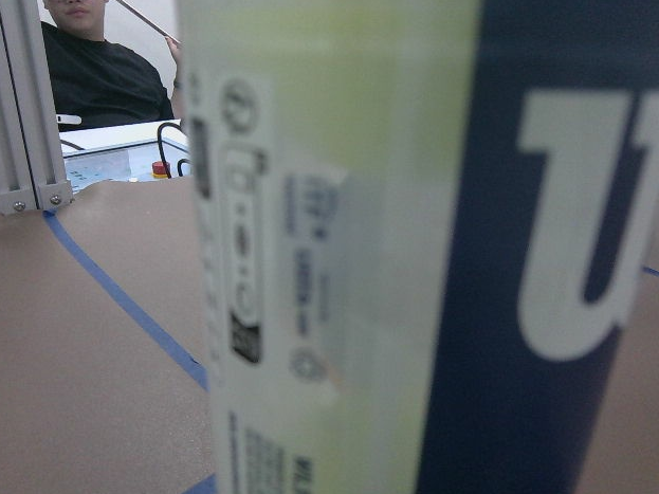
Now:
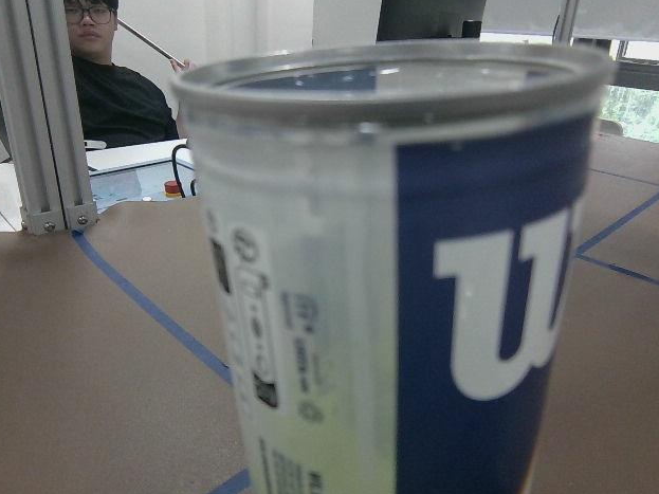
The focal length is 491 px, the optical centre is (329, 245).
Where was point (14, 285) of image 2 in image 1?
out of view
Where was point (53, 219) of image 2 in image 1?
[23, 198]
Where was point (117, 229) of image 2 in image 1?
[93, 209]
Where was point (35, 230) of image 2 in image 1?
[3, 209]
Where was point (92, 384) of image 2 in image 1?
[46, 379]
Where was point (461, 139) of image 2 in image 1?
moved
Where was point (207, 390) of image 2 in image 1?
[172, 388]
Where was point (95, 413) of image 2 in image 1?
[45, 411]
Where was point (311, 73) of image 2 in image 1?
hidden
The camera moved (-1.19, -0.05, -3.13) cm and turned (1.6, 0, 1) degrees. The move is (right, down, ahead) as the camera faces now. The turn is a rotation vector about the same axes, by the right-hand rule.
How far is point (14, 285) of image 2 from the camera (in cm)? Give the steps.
Same point in image 1: out of view, so can't triangulate
Depth by eye ~ 41.8 cm
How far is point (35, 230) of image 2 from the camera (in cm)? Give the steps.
Same point in image 1: (3, 209)
Lens distortion: small
Corrected for the turn = (3, 209) rotated by (-1.6, 0, -1) degrees = (3, 228)
Shift in x = 3 - 35 = -32 px
Pixels from centre = 3 - 329 = -326 px
Depth = (focal length * move right - pixels from centre * move ahead) / shift = (491 * (-1.19) - (-326) * (-3.13)) / (-32) = (-584.29 - 1020.38) / (-32) = -1604.67 / (-32) = 50.1 cm
